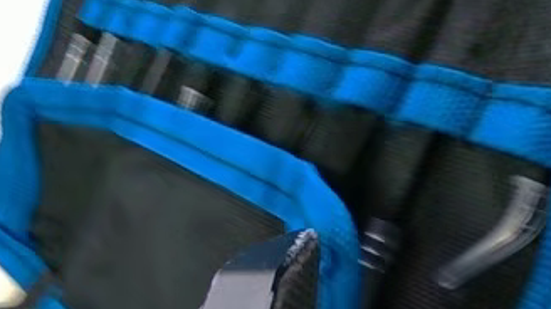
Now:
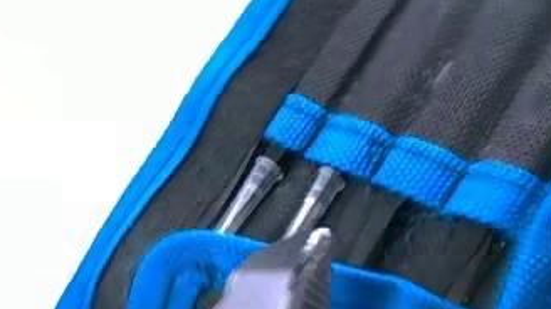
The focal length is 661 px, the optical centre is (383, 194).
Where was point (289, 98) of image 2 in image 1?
[103, 8]
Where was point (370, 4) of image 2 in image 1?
out of view
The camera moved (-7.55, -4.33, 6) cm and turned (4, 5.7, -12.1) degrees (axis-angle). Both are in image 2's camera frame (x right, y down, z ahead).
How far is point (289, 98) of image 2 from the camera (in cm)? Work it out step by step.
In image 1: (103, 8)
Lens distortion: small
With the camera's turn undone = (103, 8) rotated by (-4, -5.7, 12.1) degrees = (72, -13)
Parallax in x = 72 - 289 = -217 px
Pixels from centre = 72 - 383 = -311 px
Depth = (focal length · move right - pixels from centre · move ahead) / parallax = (661 · (-7.55) - (-311) · 6) / (-217) = (-4990.55 - (-1866)) / (-217) = -3124.55 / (-217) = 14.4 cm
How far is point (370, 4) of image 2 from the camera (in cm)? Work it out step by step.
In image 1: out of view, so can't triangulate
Depth ≈ 13.9 cm
